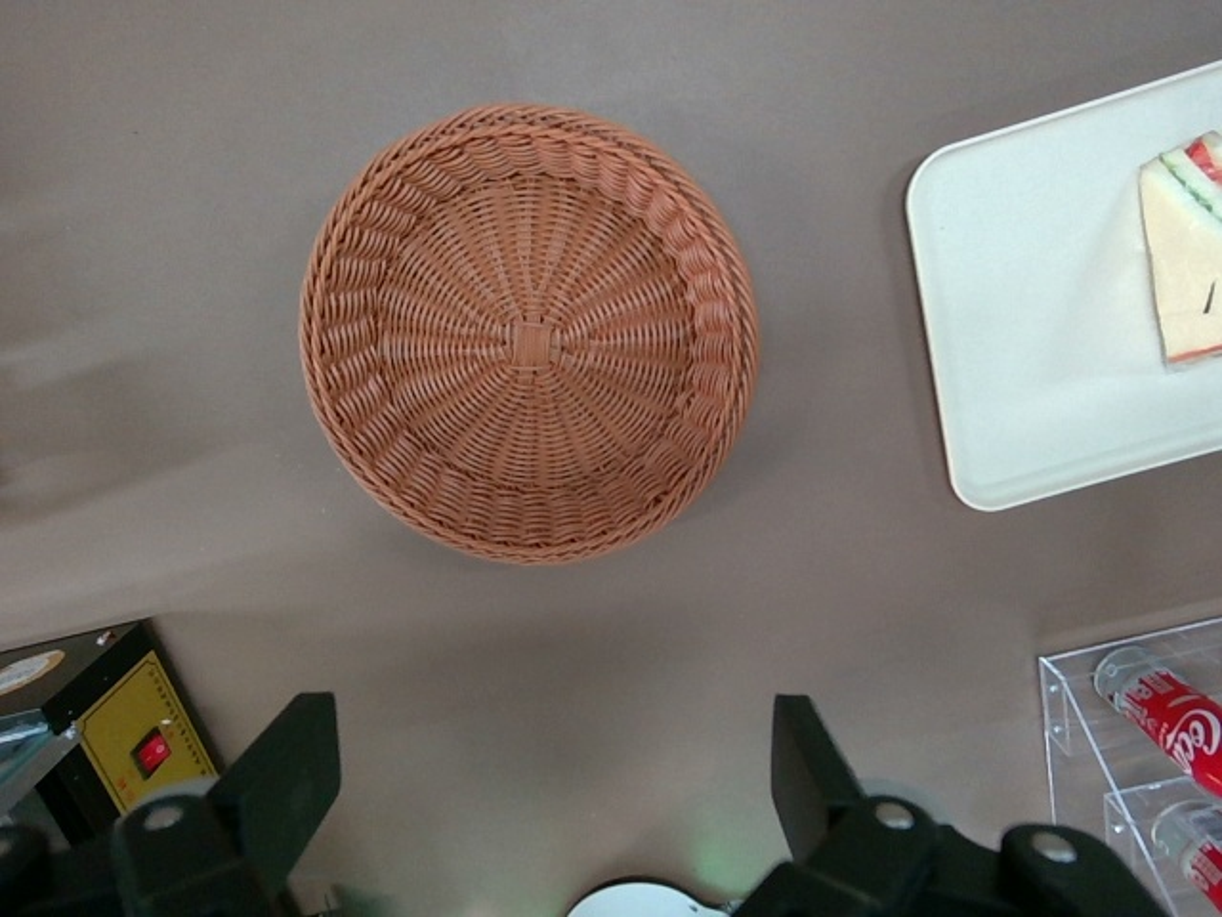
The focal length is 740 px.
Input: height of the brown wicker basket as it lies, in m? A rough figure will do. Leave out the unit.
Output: 0.06
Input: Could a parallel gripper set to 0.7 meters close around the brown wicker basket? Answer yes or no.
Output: yes
